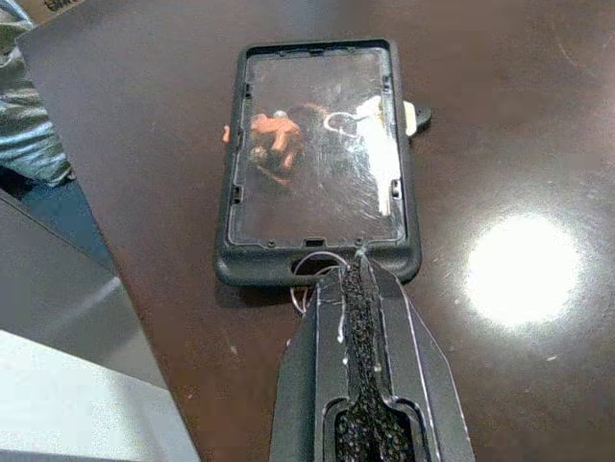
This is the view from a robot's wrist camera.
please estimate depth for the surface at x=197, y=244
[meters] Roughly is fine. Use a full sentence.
From the viewpoint of this photo, the surface at x=197, y=244 is 0.14m away.
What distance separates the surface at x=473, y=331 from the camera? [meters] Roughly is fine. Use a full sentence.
The surface at x=473, y=331 has a depth from the camera of 0.11m.
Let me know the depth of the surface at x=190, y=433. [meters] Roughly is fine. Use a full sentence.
The distance from the camera to the surface at x=190, y=433 comes out to 0.11m.
